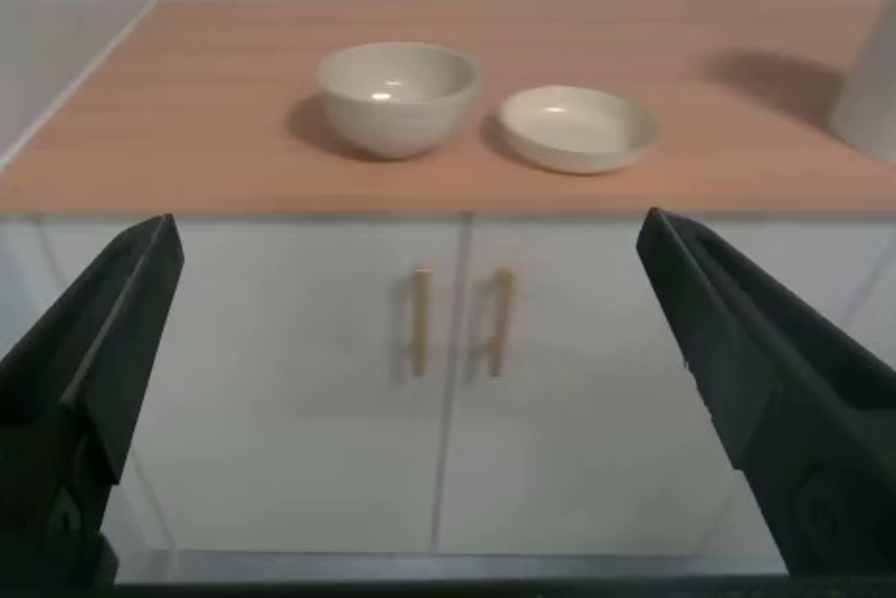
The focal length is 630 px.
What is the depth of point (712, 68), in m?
0.752
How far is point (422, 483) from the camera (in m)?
0.830
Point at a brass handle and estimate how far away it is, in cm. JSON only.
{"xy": [504, 272], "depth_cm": 58.2}
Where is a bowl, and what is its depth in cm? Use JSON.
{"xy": [400, 87], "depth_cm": 61.2}
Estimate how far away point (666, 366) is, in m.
0.666
